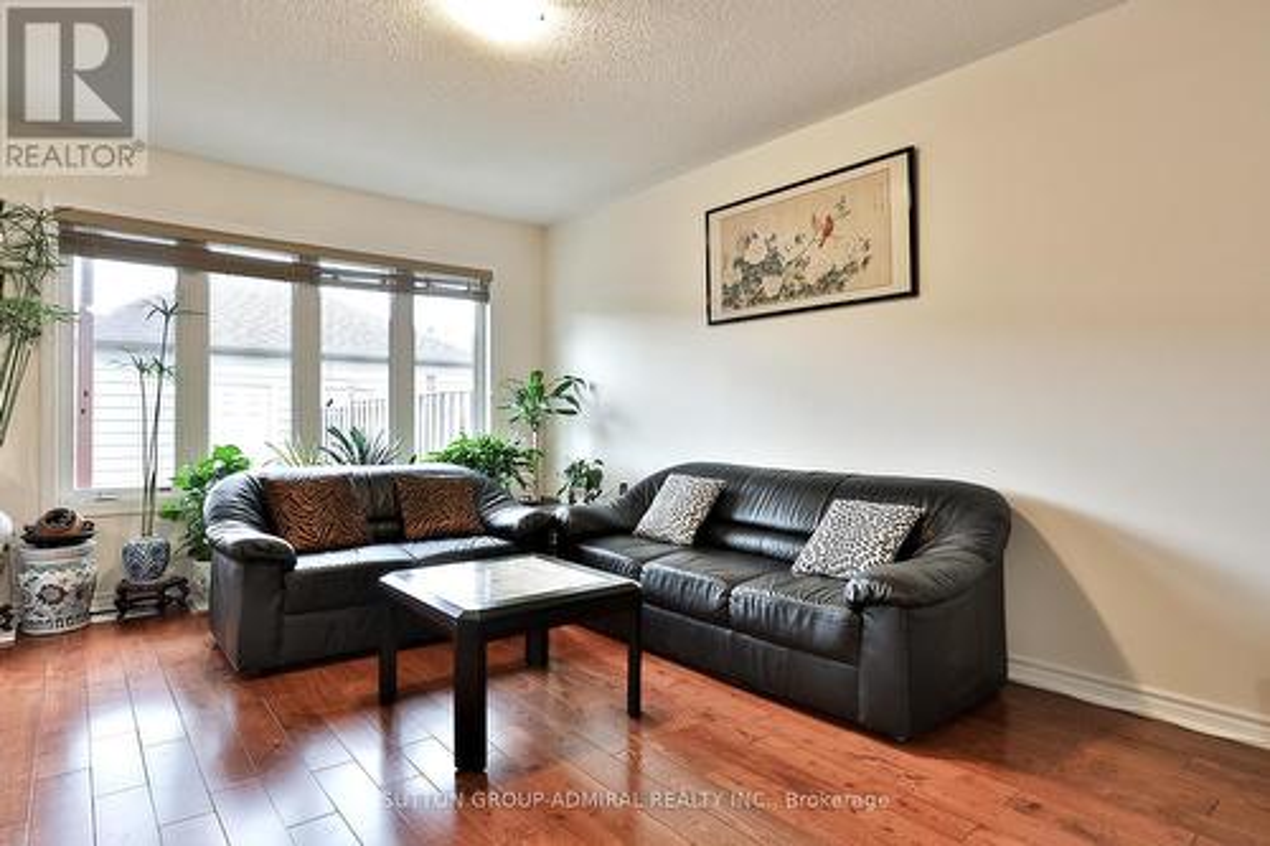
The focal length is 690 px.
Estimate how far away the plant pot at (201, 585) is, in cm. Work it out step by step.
Edges: (201, 560), (198, 610)
Real span ≈ 28.8 cm
Span in the image = √((201 − 198)² + (610 − 560)²) = 50 px
Distance = focal length × real span ÷ span in the image = 690 × 28.8 ÷ 50 = 397.4 cm
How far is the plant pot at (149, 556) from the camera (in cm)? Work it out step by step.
Edges: (121, 558), (171, 558)
Real span ≈ 27.4 cm
Span in the image = 171 − 121 = 50 px
Distance = focal length × real span ÷ span in the image = 690 × 27.4 ÷ 50 = 378.1 cm
